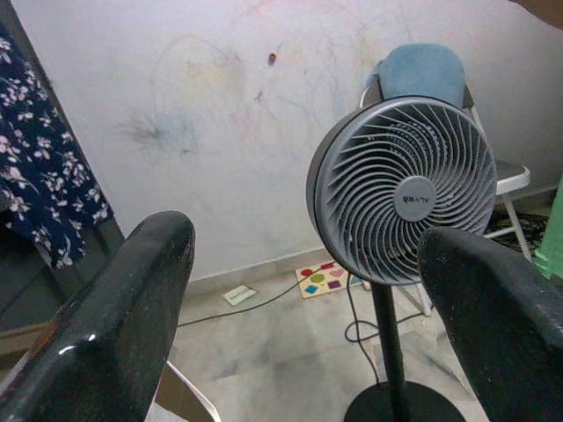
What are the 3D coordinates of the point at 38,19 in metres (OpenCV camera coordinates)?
(-0.755, -0.587, 1.102)

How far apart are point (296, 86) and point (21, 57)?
31.30 inches

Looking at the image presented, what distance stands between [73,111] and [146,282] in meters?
1.365

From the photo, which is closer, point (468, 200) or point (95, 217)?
point (468, 200)

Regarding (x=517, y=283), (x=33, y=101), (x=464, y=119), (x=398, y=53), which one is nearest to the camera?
(x=517, y=283)

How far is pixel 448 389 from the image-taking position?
0.909 meters

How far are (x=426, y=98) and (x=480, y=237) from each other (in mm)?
428

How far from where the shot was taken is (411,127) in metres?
0.461

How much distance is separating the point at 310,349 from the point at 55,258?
74.7cm

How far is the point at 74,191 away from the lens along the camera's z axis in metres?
1.014

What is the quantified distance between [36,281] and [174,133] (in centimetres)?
62.9

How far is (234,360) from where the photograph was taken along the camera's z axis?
113.8cm

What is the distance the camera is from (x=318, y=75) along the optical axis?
49.33 inches

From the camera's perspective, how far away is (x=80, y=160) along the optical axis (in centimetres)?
104.7

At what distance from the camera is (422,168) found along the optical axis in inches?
18.76

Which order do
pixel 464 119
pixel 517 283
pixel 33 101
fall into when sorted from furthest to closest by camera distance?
pixel 33 101, pixel 464 119, pixel 517 283

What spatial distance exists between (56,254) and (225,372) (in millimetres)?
596

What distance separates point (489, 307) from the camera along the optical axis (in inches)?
2.81

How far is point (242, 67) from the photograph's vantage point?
3.993ft

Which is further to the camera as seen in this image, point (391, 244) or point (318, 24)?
point (318, 24)

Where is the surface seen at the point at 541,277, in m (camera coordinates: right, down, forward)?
(0.049, 0.013, 0.068)

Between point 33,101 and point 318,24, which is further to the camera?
point 318,24

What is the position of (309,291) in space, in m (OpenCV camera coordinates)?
(0.095, 0.306, 1.355)
